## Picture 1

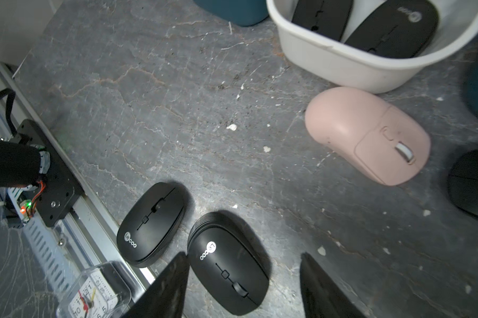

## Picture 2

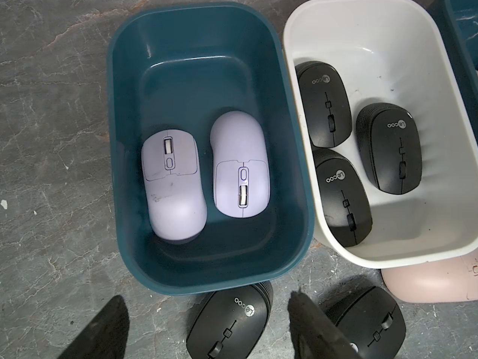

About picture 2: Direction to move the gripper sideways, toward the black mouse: right.
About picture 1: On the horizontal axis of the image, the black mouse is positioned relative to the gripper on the left.
